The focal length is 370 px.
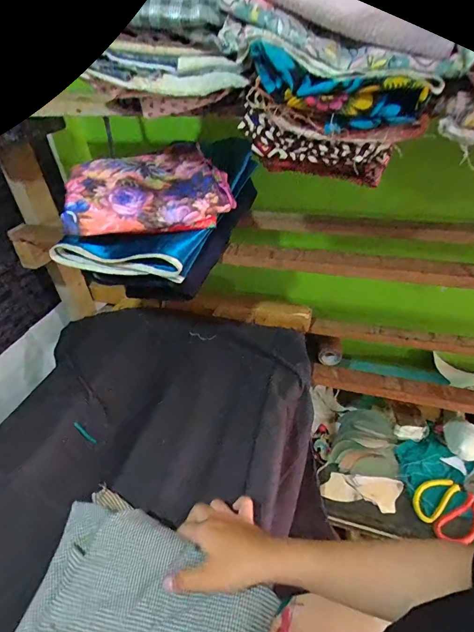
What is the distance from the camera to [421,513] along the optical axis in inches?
27.47

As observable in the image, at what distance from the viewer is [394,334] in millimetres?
775

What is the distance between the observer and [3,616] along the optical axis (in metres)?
0.422

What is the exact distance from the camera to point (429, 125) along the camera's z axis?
390 millimetres

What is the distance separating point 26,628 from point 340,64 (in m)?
0.654

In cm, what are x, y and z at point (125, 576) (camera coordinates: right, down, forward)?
(-12.2, 28.5, 40.5)

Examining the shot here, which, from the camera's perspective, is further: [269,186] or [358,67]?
[269,186]

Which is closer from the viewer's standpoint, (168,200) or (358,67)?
(358,67)

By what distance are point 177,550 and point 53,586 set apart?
142mm

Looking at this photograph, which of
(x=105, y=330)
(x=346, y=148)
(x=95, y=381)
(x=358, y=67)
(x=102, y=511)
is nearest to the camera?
(x=358, y=67)

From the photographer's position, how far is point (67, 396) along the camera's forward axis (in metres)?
0.657

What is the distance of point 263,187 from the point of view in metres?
1.031

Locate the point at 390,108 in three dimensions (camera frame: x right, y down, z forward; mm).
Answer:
(147, -199, 354)

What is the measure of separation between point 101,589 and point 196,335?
0.444 meters

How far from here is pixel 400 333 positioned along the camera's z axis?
771mm

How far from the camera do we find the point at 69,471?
1.865 ft

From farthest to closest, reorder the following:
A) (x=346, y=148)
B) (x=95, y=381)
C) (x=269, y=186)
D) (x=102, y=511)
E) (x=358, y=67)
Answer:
(x=269, y=186)
(x=95, y=381)
(x=102, y=511)
(x=346, y=148)
(x=358, y=67)

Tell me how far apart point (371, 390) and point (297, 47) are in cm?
51.9

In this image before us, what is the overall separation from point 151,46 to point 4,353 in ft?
2.352

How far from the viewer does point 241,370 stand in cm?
68.4

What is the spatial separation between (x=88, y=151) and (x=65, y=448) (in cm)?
78.1

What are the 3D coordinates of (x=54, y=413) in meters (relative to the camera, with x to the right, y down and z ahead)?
(-0.311, 0.165, 0.630)

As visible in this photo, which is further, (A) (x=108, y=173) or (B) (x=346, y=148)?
(A) (x=108, y=173)
